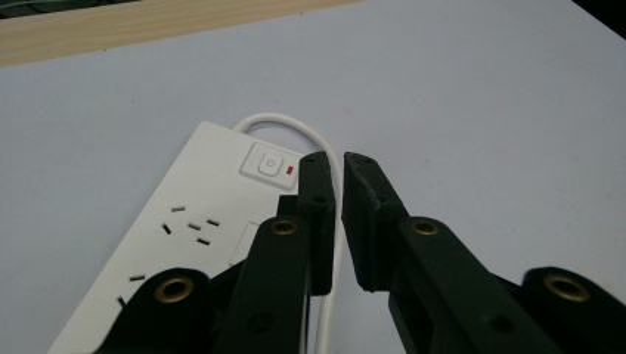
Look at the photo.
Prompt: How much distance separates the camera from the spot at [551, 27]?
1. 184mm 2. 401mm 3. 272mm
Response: 2

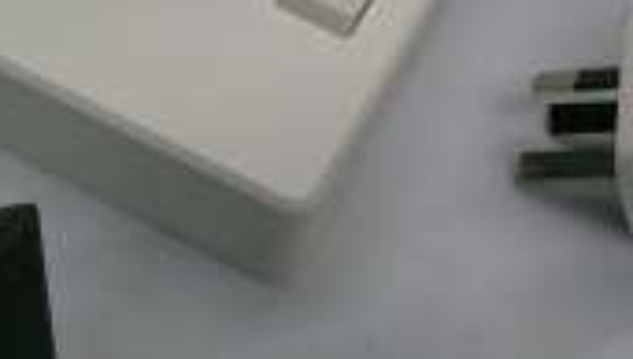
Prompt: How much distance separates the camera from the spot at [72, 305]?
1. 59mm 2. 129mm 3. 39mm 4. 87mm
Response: 2

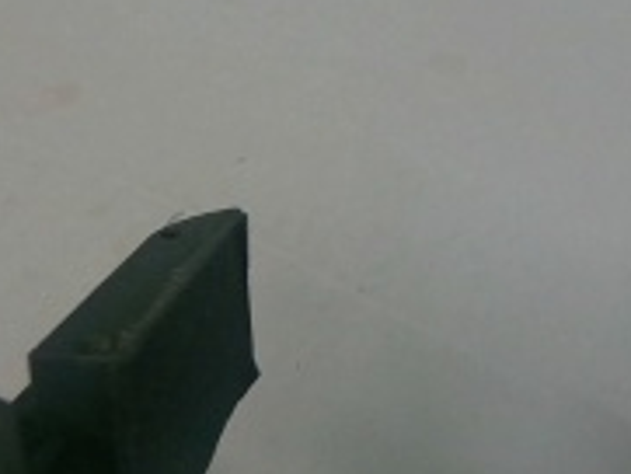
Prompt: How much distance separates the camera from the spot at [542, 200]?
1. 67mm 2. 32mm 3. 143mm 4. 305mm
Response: 3

